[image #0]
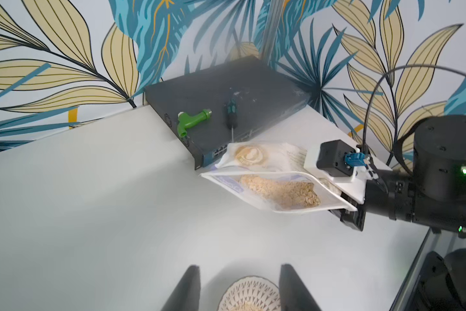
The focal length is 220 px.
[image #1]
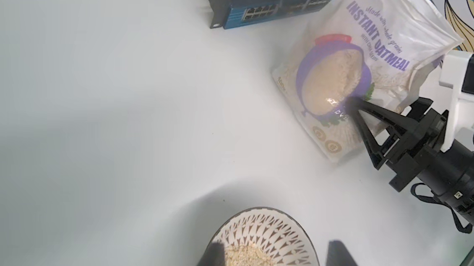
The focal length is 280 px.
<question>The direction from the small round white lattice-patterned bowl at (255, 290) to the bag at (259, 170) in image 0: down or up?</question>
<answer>Up</answer>
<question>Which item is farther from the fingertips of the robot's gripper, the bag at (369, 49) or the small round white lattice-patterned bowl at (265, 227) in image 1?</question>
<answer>The bag</answer>
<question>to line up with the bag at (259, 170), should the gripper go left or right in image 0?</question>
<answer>Right</answer>
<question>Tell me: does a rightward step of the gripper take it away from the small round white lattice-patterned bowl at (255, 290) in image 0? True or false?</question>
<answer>False</answer>
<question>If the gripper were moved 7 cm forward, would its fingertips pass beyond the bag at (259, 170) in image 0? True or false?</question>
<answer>False</answer>
